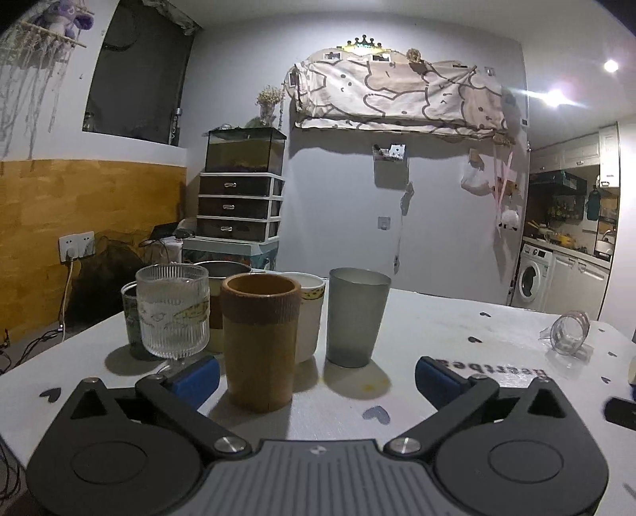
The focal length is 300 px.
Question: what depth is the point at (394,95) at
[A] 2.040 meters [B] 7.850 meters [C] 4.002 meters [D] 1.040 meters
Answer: D

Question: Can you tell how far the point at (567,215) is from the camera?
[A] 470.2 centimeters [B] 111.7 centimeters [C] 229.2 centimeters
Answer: C

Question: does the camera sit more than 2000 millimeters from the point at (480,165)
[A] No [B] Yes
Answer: A

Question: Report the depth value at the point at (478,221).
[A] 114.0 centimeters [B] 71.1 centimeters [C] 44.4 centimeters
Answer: A

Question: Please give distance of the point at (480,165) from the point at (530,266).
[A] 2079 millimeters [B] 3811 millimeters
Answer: A

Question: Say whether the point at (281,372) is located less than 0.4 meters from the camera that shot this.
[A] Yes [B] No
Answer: A

